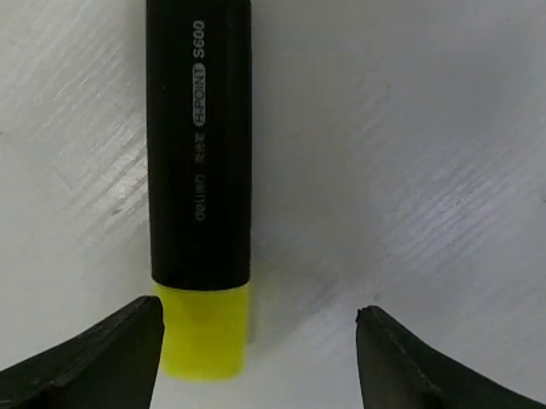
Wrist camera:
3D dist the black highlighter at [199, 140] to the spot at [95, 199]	4.1 cm.
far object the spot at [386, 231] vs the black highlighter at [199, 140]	The spot at [386, 231].
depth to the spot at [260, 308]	16.7 cm.
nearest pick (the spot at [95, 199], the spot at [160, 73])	The spot at [160, 73].
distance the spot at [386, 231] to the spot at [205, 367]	6.7 cm.
